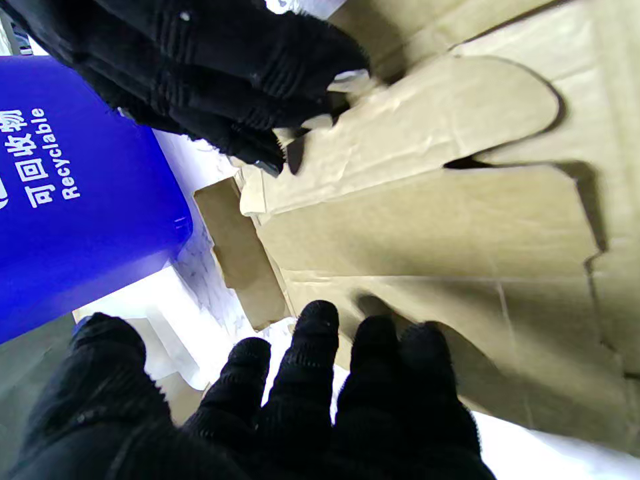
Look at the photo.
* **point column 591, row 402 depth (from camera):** 118 mm
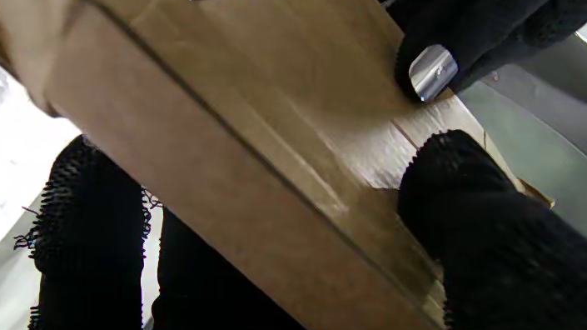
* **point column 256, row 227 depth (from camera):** 71 mm
